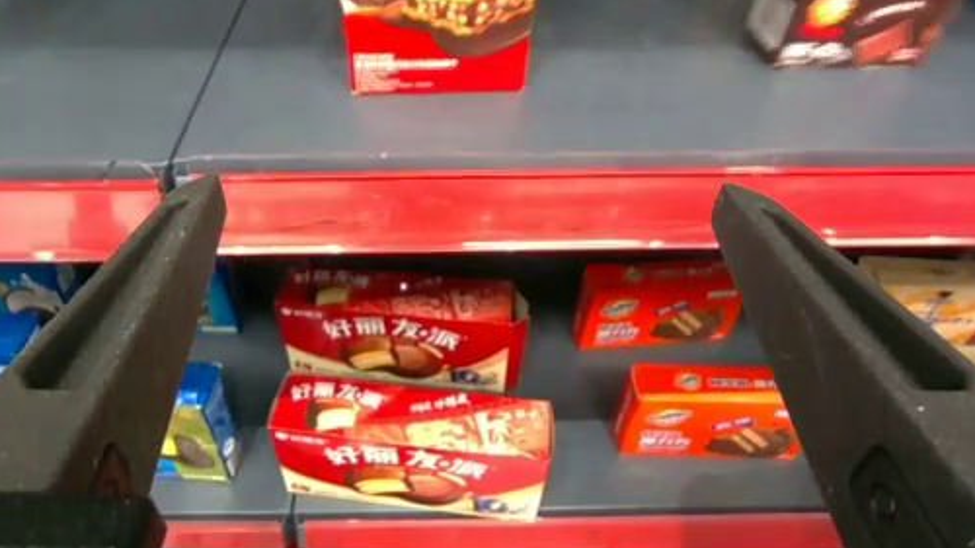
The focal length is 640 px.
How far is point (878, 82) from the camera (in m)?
0.37
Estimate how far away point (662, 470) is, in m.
0.62
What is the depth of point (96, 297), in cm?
8.8
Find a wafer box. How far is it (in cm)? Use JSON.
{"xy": [381, 443], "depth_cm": 52.3}
